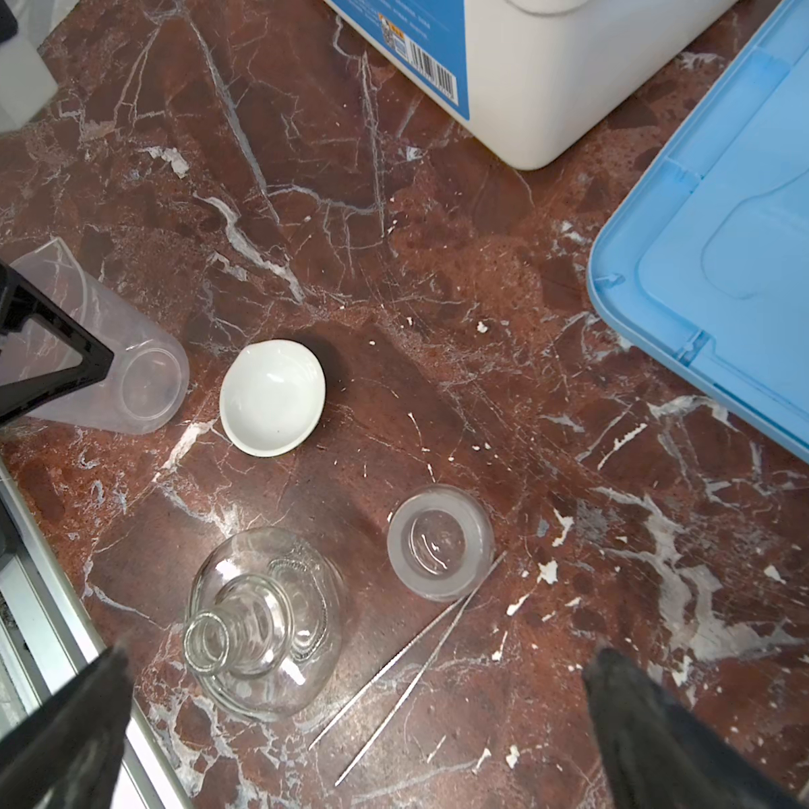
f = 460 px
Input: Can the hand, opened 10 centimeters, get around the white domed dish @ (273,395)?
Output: Yep
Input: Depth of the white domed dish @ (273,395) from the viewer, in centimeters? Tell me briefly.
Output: Relative to the camera, the white domed dish @ (273,395) sits at a depth of 27.3 centimeters.
